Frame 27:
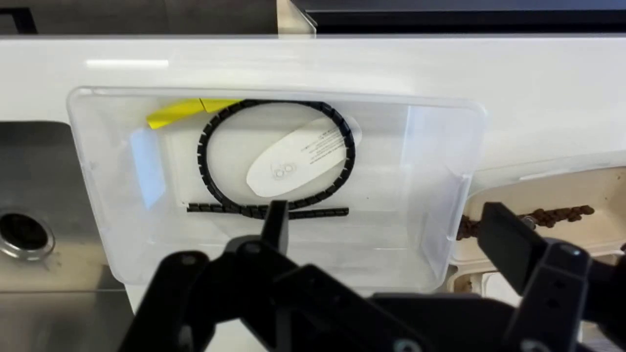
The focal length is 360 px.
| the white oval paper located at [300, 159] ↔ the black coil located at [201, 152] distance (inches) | 4.4 |
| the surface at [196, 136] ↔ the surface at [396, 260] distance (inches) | 11.9 |
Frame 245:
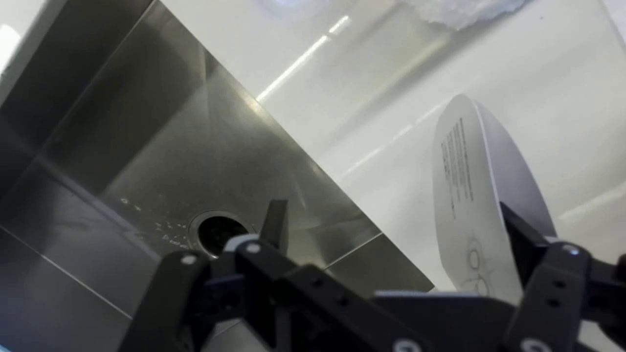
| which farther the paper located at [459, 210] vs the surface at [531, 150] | surface at [531, 150] |
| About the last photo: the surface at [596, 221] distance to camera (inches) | 11.5 |
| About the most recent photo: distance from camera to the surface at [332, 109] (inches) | 10.9 |
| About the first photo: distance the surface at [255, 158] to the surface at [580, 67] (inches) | 14.6 |
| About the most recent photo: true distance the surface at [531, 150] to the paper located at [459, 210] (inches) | 5.5 |
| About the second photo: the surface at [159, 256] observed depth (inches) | 23.7 |
